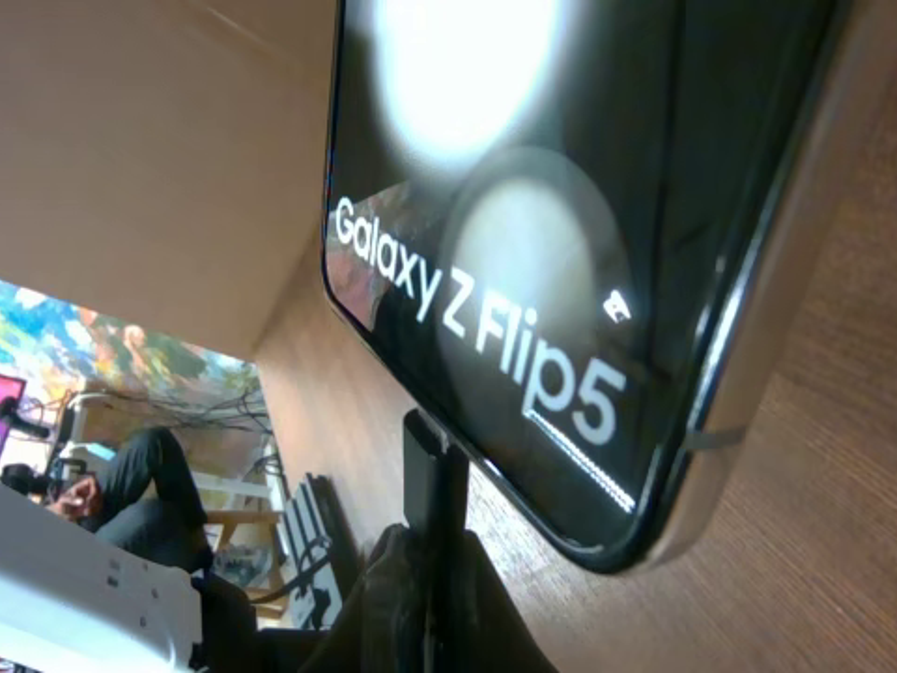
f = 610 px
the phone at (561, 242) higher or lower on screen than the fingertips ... higher
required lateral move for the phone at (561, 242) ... right
